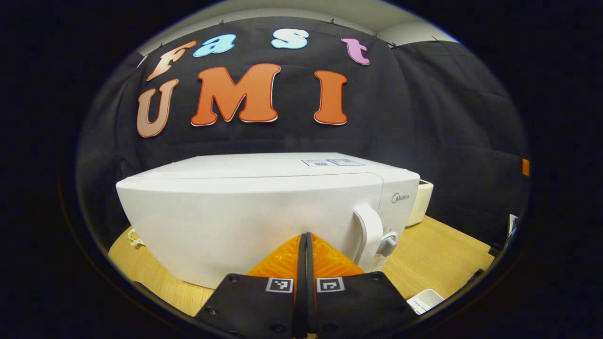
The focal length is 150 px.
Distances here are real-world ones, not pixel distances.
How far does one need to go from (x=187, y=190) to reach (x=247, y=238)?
0.07 meters

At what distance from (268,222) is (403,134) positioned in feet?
3.06

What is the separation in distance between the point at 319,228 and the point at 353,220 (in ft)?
0.11

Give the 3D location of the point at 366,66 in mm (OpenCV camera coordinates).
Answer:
(383, -697, 599)

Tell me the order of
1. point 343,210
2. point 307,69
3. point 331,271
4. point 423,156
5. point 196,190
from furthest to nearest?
point 423,156 > point 307,69 > point 343,210 > point 196,190 > point 331,271

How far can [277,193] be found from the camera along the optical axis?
0.356 feet

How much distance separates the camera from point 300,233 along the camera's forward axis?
0.392 ft

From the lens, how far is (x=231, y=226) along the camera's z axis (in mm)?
108

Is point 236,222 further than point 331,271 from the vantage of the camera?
Yes

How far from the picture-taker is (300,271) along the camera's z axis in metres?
0.08

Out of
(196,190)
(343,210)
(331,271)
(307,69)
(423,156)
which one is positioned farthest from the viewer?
(423,156)

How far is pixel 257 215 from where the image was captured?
110mm

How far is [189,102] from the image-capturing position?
440mm

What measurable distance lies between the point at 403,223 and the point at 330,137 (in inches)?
21.13

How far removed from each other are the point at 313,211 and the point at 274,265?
0.06 m

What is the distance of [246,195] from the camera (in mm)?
105

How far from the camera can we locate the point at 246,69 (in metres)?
0.47

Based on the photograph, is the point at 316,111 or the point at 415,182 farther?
the point at 316,111

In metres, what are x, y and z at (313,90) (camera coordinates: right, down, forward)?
(0.058, -0.405, 0.564)

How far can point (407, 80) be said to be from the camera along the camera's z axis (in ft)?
2.20

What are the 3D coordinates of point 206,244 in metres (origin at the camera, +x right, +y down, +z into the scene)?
(-0.089, 0.077, 0.107)

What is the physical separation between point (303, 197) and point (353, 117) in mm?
655

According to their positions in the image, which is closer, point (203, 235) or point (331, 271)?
point (331, 271)
